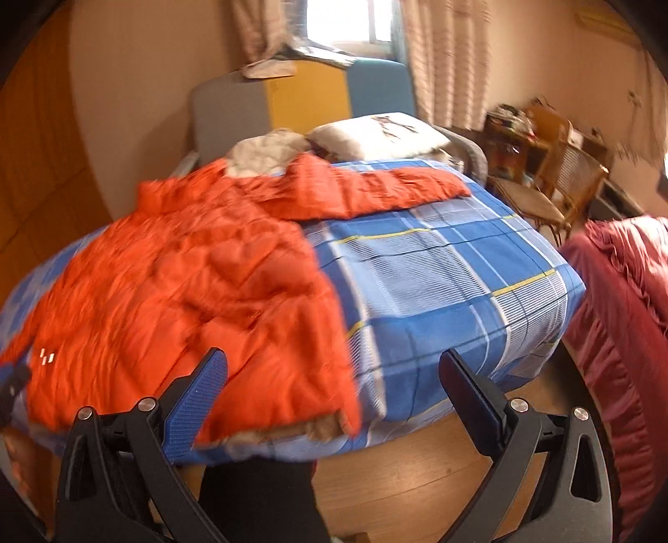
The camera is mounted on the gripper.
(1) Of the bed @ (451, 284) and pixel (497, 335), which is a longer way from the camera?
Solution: The bed @ (451, 284) is further away.
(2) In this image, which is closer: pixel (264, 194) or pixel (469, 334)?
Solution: Pixel (469, 334) is nearer the lens.
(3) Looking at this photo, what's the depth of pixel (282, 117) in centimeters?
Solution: I'd say 100.7 cm.
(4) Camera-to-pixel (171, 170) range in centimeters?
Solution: Looks like 129.8 cm.
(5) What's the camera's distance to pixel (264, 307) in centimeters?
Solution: Roughly 22.9 cm.
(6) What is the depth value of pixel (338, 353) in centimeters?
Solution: 18.6 cm.
